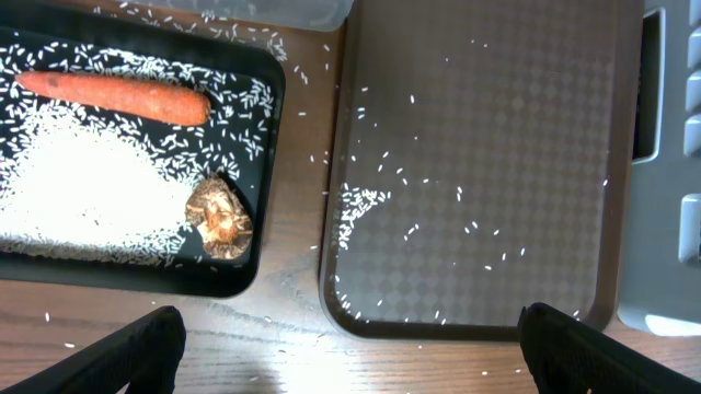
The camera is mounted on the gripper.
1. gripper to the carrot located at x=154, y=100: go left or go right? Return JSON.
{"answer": "left"}
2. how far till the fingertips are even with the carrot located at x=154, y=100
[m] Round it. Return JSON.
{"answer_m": 0.19}
